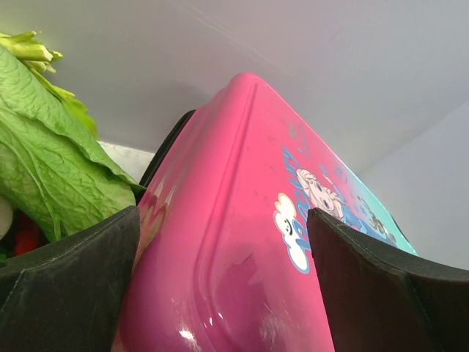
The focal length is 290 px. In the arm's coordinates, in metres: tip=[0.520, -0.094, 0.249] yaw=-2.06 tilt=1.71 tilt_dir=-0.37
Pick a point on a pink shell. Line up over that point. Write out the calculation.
Pink shell: pixel (234, 220)
Spot straight below the gripper: (216, 222)
Offset right in the image: about 0.013 m
Offset up in the image: about 0.009 m
Image right, in the arm's axes = (cos(yaw), sin(yaw)) = (cos(-2.06), sin(-2.06)) = (-0.470, -0.883)
Image up, in the arm's axes = (-sin(yaw), cos(yaw)) = (0.883, -0.470)
Move = offset right * image right + offset up * image up = 0.013 * (-0.470, -0.883) + 0.009 * (0.883, -0.470) = (0.002, -0.016) m
Goal = tip + move = (0.520, -0.094) + (0.002, -0.016) = (0.522, -0.110) m
Length of the move = sqrt(0.002^2 + (-0.016)^2) = 0.016 m
Lined up to begin with (within 0.02 m)? 0.016 < 0.02, so yes
